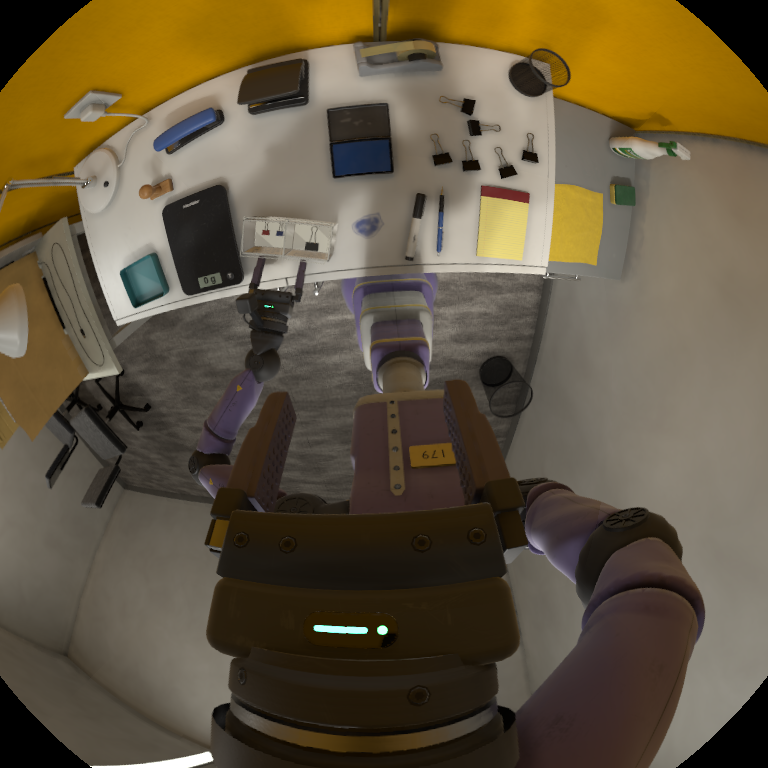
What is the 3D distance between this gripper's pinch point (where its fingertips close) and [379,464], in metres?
0.28

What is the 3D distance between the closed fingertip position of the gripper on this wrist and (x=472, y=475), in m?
0.06

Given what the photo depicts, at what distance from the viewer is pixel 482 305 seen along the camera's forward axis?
56.54 inches

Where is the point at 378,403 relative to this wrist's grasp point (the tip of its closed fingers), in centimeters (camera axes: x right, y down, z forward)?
(-0.2, 2.6, 37.1)

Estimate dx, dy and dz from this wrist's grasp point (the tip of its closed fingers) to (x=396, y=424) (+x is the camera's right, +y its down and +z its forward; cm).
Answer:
(2.7, 5.6, 31.8)

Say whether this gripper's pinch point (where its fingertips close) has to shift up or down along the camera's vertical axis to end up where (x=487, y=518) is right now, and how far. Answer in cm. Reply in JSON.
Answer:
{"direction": "down", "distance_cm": 2.5}

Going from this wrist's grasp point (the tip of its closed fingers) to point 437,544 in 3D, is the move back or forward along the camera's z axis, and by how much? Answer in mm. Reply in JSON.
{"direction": "back", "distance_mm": 72}

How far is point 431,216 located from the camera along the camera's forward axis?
48.6 cm

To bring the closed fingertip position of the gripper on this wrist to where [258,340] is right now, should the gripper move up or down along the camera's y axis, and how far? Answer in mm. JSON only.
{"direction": "up", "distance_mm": 78}

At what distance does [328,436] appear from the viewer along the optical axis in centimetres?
200.8

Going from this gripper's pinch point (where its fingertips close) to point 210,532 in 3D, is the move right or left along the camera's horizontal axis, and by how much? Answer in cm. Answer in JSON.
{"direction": "left", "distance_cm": 4.4}

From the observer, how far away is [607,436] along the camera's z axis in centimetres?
93.5

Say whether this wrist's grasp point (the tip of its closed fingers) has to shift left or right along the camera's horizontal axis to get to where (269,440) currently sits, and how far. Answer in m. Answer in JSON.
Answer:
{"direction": "left", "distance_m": 0.035}

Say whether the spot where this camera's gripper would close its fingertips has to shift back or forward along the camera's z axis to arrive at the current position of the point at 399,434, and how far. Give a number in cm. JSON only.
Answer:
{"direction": "forward", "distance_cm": 29.9}

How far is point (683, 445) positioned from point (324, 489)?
2.51 meters

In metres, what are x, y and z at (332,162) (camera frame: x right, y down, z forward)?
(-0.092, -0.395, 0.409)

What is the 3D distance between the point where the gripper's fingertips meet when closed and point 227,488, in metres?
0.07

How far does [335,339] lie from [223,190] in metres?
1.14

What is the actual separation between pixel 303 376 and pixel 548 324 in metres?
1.43

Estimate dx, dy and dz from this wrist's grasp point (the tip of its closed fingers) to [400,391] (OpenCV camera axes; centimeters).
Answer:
(4.0, 0.8, 44.0)
